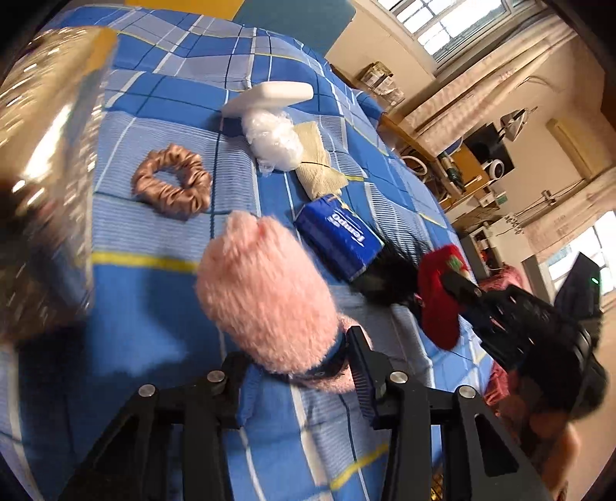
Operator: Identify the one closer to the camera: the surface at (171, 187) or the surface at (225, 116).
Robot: the surface at (171, 187)
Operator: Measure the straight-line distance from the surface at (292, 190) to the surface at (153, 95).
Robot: 20.5 centimeters
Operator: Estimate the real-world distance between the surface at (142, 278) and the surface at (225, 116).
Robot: 20.9 centimeters
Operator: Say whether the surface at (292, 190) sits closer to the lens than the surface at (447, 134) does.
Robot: yep
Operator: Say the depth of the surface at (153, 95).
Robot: 16.9 centimeters
